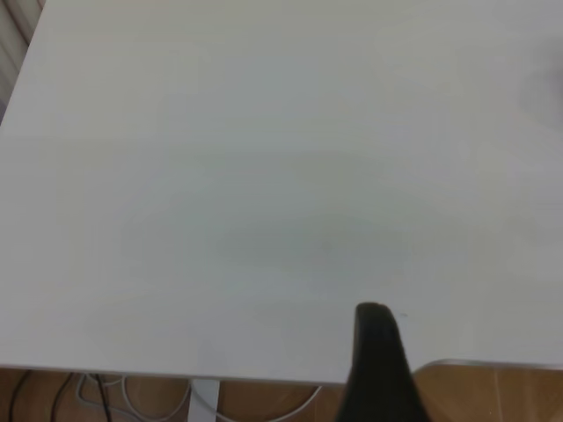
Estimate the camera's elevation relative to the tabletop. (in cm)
46.9
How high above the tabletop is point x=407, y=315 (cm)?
0.0
